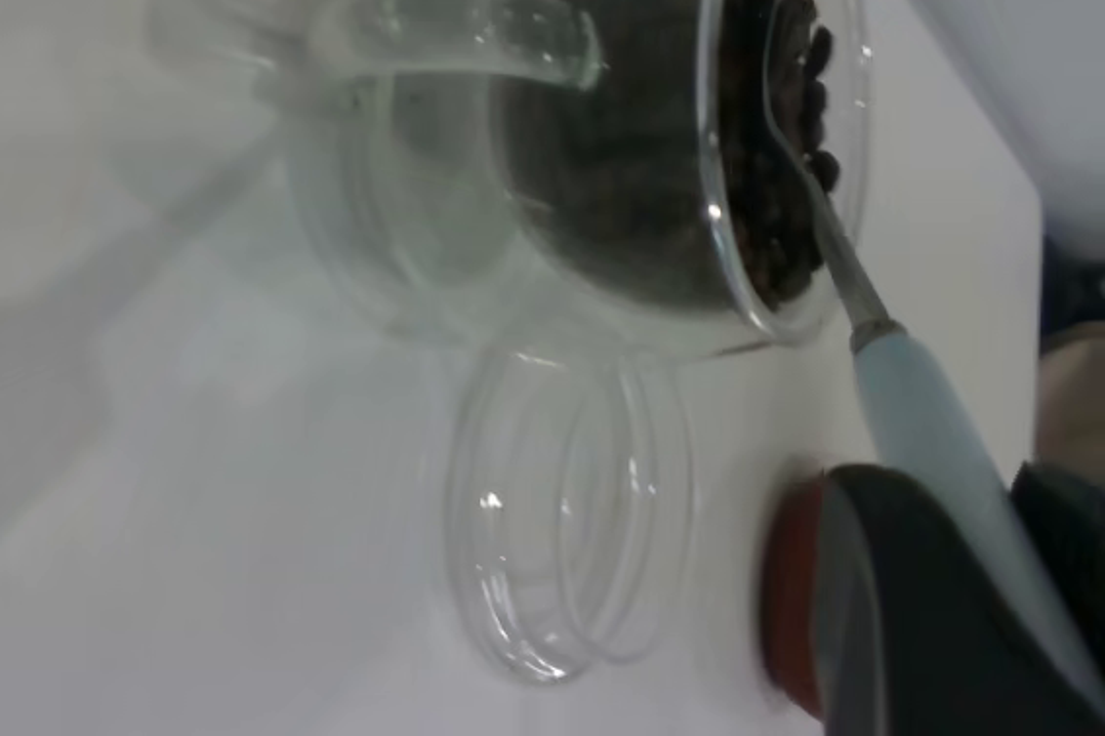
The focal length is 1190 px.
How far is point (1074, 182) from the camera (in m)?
0.90
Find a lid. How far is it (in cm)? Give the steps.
Location: (569, 516)
Opposite edges: (549, 682), (586, 364)
Size in pixels = √((586 − 549)² + (682 − 364)²) = 320 px
Actual size ≈ 8.0 cm
Distance from the camera = focal length × actual size / size in pixels = 1190 × 8.0 / 320 = 29.8 cm
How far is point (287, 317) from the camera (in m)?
0.22
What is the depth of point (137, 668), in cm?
19.2
